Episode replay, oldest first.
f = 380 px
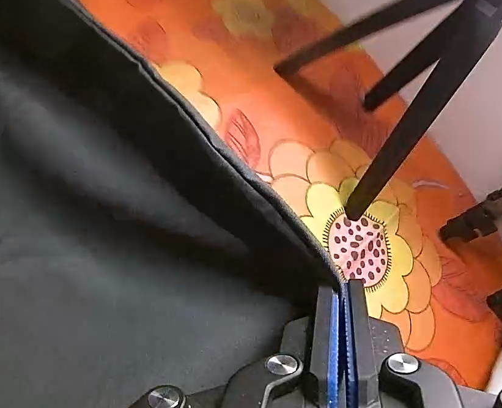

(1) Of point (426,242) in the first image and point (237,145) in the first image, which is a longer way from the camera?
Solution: Point (426,242) in the first image.
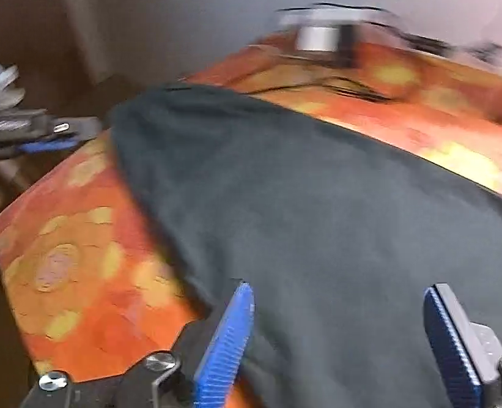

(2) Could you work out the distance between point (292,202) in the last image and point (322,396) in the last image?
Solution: 18 cm.
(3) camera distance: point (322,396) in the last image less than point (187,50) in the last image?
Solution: Yes.
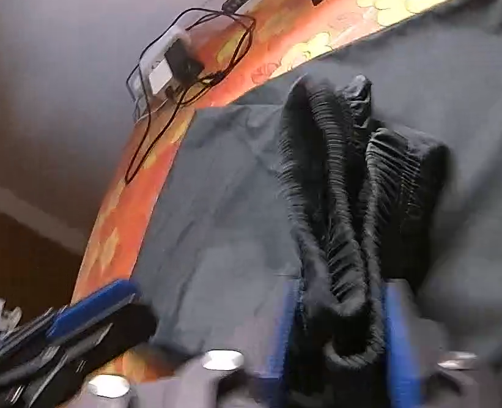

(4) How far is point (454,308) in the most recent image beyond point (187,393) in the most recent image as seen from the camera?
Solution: 6 cm.
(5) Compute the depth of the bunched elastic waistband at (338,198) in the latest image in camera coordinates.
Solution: 13 cm.
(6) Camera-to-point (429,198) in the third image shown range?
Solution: 14 cm.
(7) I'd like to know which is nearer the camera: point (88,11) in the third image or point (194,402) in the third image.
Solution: Point (194,402) in the third image.
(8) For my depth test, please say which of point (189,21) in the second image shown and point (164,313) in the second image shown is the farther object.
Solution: Point (189,21) in the second image shown.
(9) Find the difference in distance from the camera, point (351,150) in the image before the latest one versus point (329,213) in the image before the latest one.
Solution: 6 cm.
